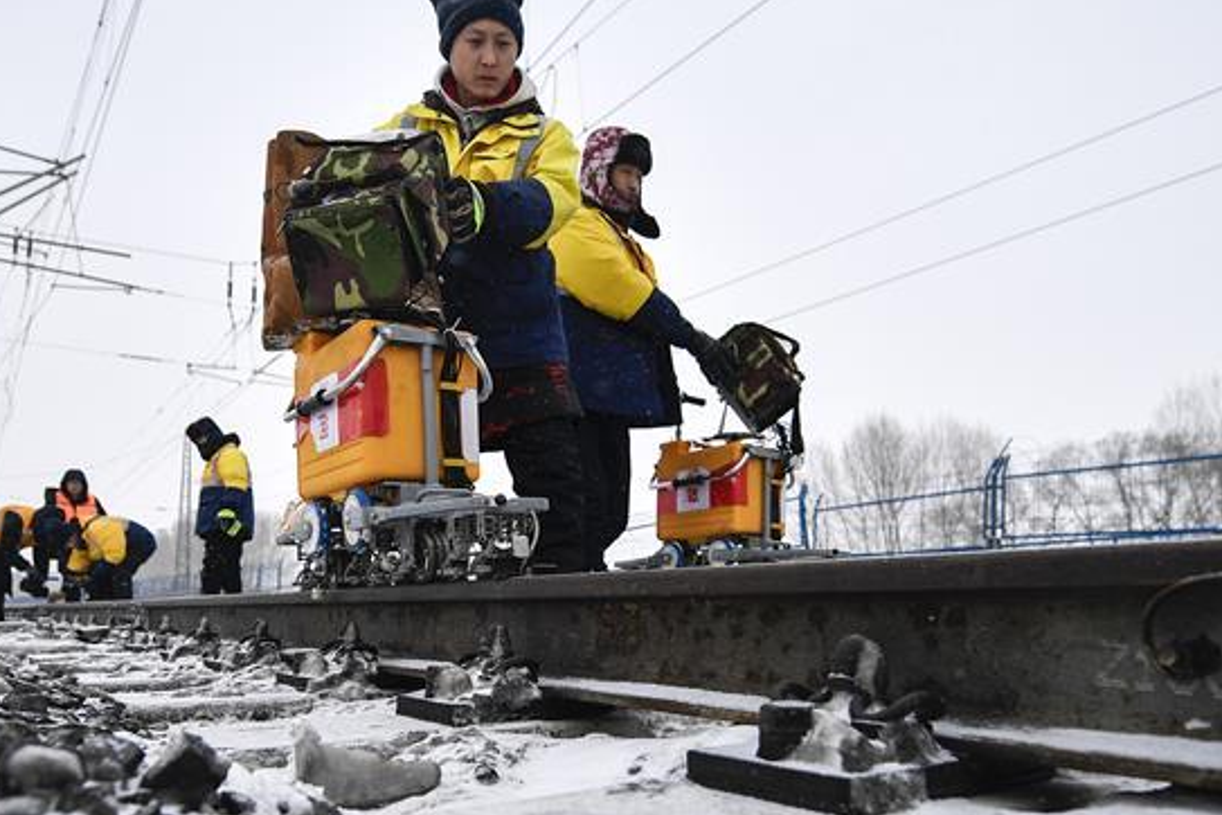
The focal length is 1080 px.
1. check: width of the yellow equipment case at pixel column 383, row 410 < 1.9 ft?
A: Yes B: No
A
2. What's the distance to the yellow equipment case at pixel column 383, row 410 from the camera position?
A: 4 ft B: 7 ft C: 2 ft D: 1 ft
B
